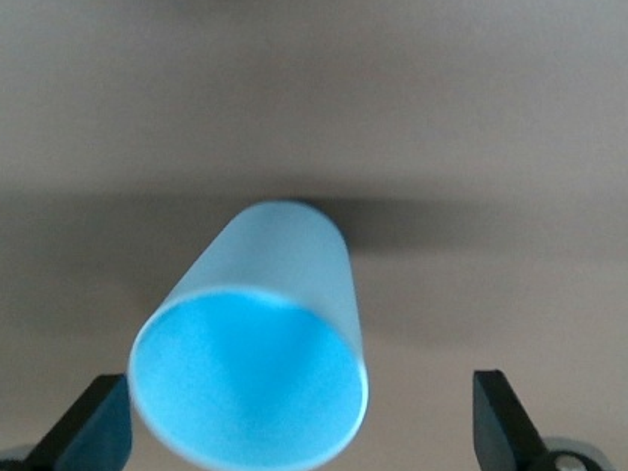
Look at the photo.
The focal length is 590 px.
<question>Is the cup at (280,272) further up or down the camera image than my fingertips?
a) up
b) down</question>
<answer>a</answer>
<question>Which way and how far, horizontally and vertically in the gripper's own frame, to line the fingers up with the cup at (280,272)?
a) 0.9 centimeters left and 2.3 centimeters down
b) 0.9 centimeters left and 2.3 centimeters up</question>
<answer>b</answer>
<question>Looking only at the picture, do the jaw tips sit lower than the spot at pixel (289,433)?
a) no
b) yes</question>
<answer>a</answer>
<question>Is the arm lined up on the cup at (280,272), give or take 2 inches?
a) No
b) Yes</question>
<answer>b</answer>
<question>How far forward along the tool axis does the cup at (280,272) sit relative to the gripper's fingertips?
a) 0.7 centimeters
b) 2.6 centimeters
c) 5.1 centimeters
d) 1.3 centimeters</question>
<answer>b</answer>
